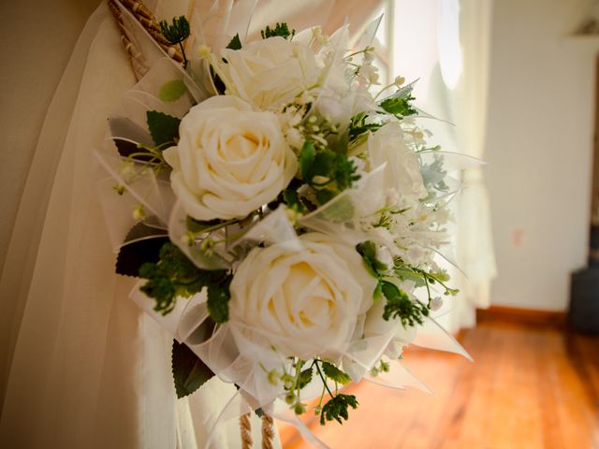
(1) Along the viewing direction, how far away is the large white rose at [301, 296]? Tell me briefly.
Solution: 0.30 m.
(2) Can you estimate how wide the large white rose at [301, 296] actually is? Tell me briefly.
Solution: My estimate is 0.08 m.
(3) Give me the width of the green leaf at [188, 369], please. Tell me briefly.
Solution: 0.02 m, roughly.
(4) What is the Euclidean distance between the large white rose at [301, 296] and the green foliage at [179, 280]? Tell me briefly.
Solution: That's roughly 0.07 m.
